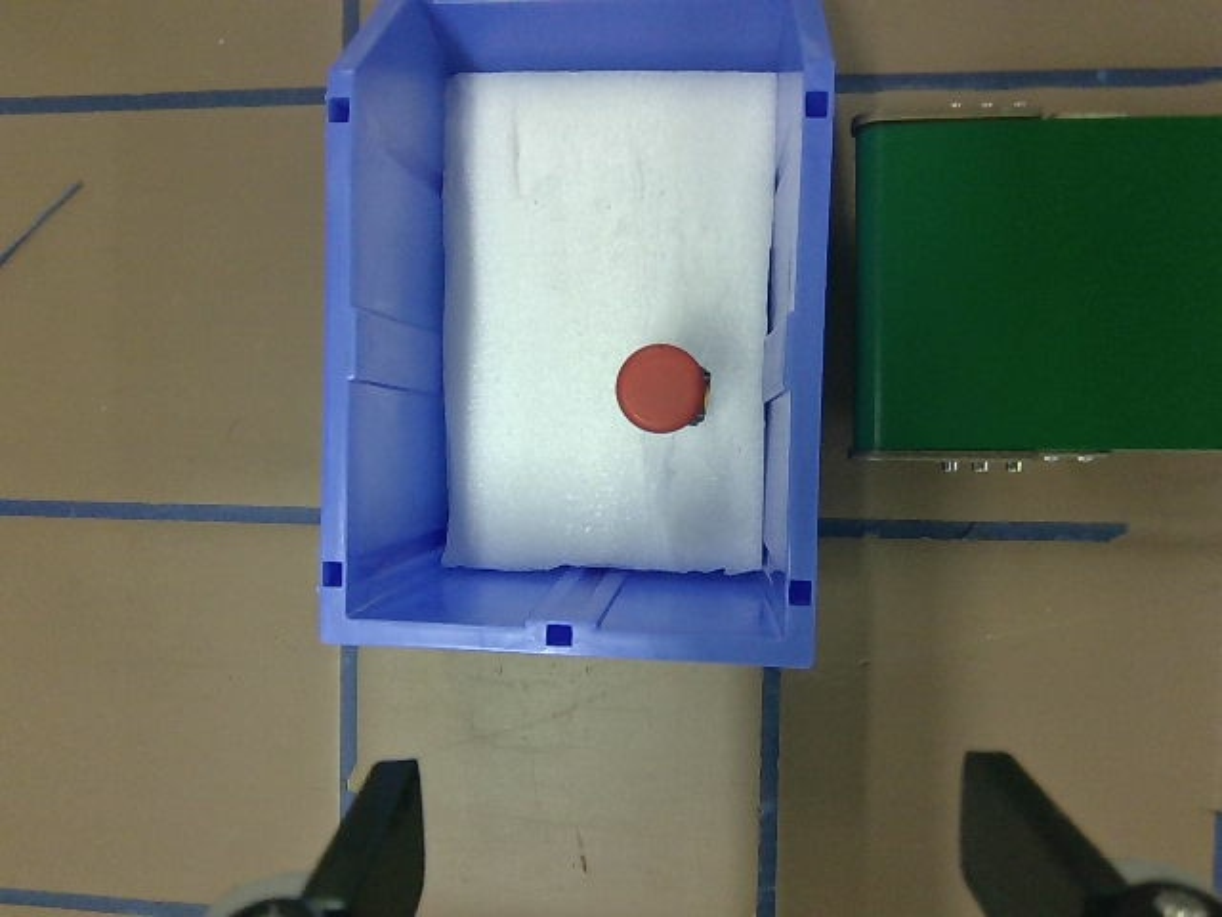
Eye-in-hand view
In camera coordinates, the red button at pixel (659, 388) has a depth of 376 mm.
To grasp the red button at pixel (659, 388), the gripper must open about 40 mm.
